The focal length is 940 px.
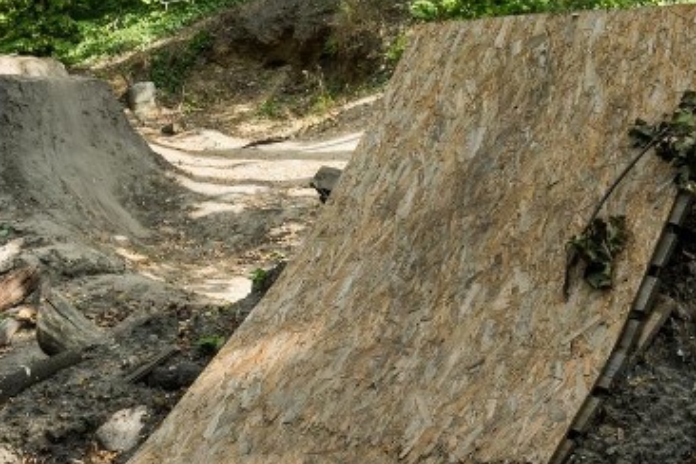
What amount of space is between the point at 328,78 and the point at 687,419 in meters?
13.1

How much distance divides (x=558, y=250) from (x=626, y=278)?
0.29 m

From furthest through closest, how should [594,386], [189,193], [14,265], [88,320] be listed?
[189,193], [14,265], [88,320], [594,386]

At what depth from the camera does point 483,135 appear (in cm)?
413

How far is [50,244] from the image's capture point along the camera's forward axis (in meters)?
8.01

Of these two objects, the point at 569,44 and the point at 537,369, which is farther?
the point at 569,44

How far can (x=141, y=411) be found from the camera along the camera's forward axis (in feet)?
15.9

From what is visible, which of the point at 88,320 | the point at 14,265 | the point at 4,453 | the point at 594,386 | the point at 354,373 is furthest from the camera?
the point at 14,265

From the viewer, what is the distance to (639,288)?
3296mm

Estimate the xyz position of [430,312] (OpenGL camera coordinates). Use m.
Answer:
(0.31, -0.31, -3.80)

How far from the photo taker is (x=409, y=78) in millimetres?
4608

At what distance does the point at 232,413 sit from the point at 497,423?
1.30m

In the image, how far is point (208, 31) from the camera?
17477 millimetres

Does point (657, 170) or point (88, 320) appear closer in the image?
point (657, 170)

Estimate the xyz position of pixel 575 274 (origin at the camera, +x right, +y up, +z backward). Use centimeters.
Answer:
(78, -14, -346)

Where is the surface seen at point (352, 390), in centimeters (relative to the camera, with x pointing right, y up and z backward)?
(1, -62, -381)

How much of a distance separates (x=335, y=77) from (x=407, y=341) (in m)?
12.2

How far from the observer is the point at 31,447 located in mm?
4864

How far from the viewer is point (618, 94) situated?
3.72m

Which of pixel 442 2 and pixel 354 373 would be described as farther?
pixel 442 2

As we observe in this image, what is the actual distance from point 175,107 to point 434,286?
44.5 feet

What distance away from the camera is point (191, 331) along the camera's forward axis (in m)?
5.37

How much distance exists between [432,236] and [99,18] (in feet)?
55.2
